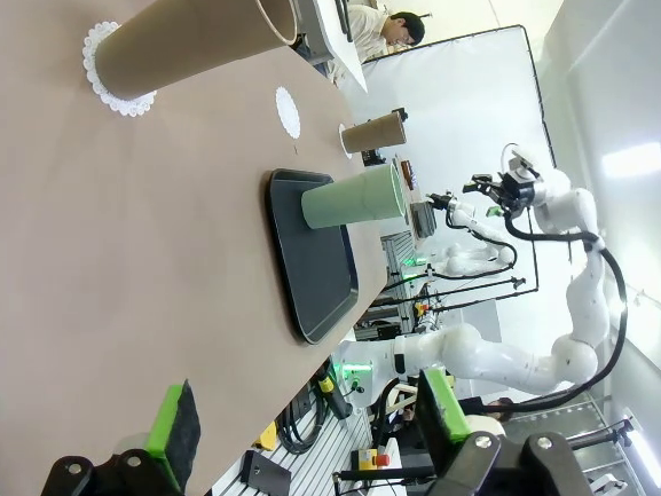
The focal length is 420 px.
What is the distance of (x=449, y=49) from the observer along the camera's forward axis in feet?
9.21

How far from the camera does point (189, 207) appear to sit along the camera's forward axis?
0.39m

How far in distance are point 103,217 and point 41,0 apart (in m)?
0.19

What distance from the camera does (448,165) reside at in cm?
295.6

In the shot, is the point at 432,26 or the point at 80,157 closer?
the point at 80,157

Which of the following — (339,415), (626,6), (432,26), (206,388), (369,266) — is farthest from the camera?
(432,26)

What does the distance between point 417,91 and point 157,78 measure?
2.94m

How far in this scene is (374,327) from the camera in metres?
2.35

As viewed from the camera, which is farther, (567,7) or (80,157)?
(567,7)

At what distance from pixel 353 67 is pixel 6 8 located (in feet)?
5.19

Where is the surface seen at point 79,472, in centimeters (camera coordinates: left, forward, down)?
(6.2, 8.0, 5.6)

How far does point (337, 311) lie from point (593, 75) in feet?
11.71

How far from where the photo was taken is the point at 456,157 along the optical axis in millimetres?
2939

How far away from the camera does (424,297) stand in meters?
2.43

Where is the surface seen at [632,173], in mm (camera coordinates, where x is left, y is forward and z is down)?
(-2422, 2669, -588)

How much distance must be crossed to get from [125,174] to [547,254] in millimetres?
3069

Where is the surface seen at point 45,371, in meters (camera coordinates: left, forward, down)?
(0.175, 0.206, 0.077)

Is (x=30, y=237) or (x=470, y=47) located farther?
(x=470, y=47)

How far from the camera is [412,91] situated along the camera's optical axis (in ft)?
9.62

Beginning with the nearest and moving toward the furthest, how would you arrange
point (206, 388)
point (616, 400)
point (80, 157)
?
point (80, 157)
point (206, 388)
point (616, 400)

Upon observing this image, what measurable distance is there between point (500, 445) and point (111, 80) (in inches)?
13.88

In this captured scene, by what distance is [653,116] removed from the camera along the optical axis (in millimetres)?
2235

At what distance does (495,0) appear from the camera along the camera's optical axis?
11.369 ft
